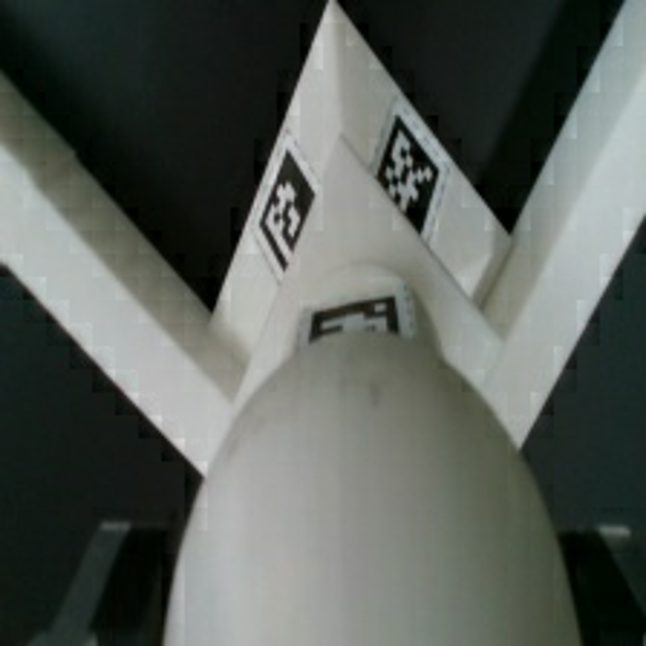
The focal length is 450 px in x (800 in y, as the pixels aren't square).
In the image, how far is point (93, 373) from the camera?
200 millimetres

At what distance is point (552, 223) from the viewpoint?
0.159 metres

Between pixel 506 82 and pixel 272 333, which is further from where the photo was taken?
pixel 506 82

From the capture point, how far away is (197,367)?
169 millimetres

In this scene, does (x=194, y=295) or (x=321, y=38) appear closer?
(x=321, y=38)

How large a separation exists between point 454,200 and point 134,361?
0.402ft

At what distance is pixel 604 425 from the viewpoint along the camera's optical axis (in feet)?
0.656

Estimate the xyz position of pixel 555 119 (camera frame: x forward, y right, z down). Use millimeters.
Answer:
(176, 88, -43)

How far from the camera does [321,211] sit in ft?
0.396

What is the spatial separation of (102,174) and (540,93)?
17.3 cm

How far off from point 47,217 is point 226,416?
2.85 inches

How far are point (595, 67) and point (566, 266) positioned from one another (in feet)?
0.158

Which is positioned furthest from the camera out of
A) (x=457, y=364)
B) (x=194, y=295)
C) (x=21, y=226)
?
(x=194, y=295)

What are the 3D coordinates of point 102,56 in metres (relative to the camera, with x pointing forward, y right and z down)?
(0.176, -0.087, -0.057)

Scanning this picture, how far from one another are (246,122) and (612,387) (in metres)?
0.167

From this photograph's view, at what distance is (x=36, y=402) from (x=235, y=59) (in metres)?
0.125

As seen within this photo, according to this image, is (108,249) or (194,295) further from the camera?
(194,295)

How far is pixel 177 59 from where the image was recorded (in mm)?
175

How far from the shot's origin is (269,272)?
17.4 centimetres

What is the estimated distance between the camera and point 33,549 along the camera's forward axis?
0.714 ft

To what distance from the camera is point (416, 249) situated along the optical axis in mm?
122

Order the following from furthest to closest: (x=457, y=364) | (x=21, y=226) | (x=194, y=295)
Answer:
(x=194, y=295)
(x=21, y=226)
(x=457, y=364)

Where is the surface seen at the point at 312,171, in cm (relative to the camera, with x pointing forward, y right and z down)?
(16.2, -0.5, -2.9)
